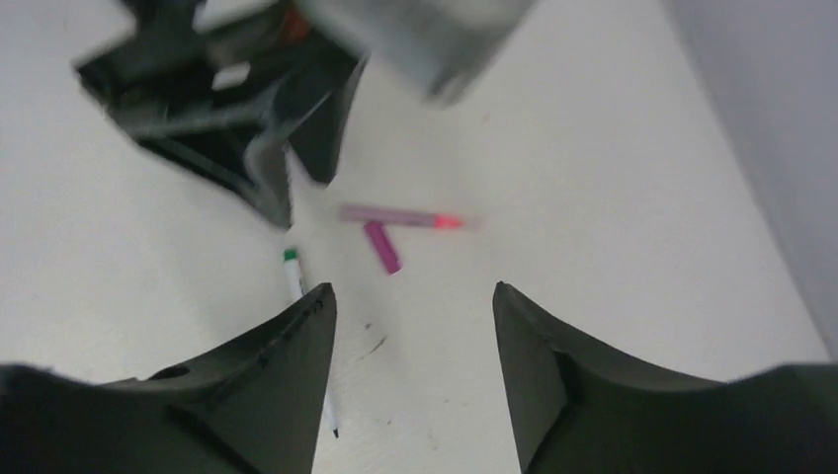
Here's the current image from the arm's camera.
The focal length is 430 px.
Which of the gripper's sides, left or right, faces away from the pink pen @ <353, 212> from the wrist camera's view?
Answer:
Right
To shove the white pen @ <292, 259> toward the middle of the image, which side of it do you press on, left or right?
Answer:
Left
